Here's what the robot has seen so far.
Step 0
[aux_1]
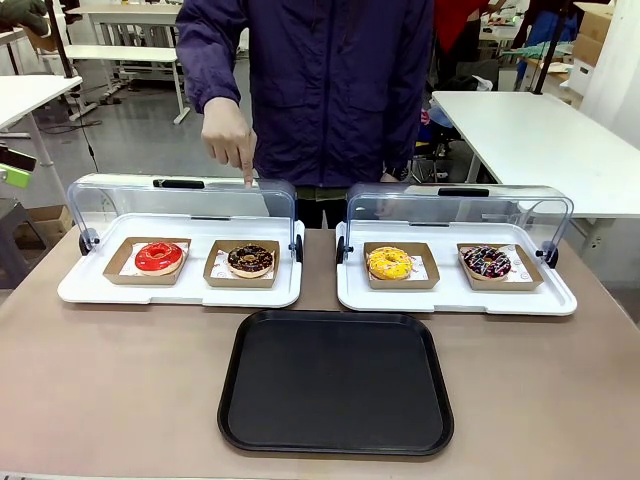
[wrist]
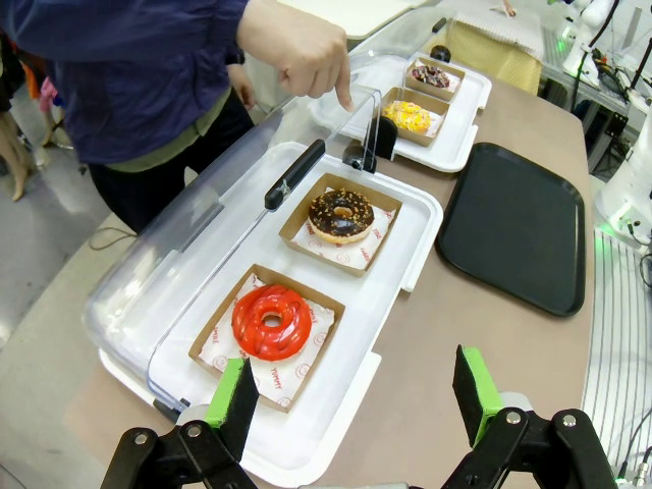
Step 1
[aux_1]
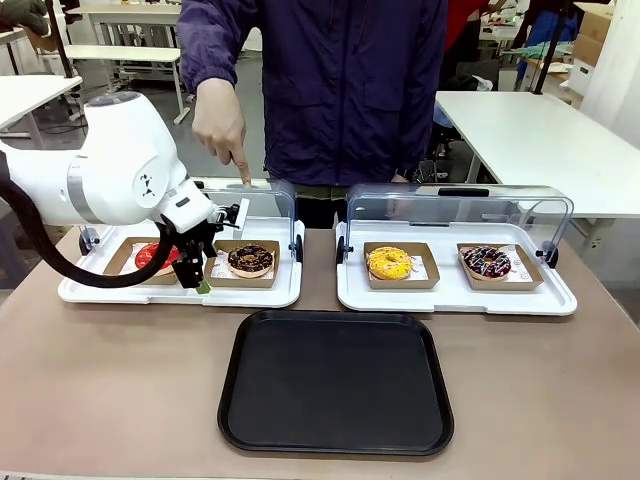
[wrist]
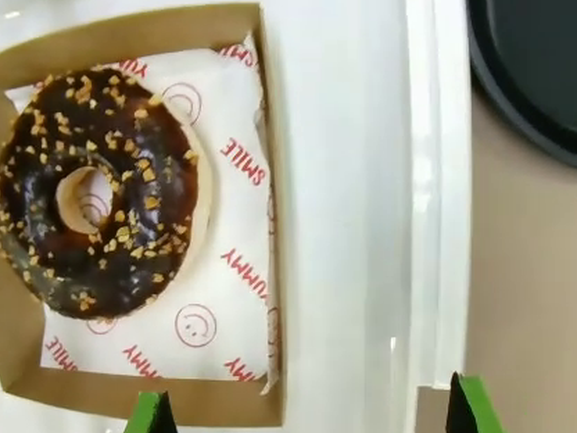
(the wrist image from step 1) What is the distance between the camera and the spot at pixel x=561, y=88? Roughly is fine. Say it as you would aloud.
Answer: Seventeen centimetres.
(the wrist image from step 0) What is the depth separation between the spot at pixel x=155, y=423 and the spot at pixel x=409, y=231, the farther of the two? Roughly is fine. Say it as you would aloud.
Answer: Eighteen centimetres.
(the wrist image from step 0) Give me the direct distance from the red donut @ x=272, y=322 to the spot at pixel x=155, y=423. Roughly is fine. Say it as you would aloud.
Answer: Nineteen centimetres.
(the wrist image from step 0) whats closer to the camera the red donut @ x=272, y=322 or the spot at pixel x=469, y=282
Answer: The red donut @ x=272, y=322.
